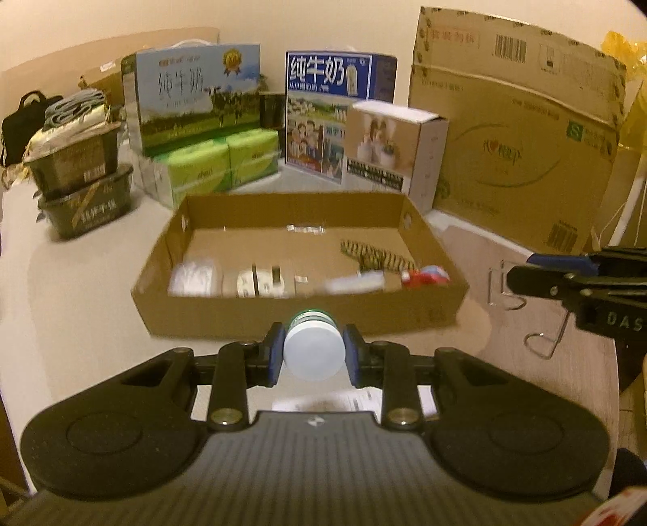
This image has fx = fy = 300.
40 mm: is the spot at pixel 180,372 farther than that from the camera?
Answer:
Yes.
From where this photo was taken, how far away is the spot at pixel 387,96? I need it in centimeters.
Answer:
52.4 cm.
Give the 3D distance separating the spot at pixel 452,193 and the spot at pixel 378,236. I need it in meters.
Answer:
0.196 m.
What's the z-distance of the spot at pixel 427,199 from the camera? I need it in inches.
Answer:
20.5 in.
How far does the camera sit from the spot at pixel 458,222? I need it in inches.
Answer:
20.7 in.
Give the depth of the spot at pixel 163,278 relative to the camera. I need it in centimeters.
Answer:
32.0 cm.
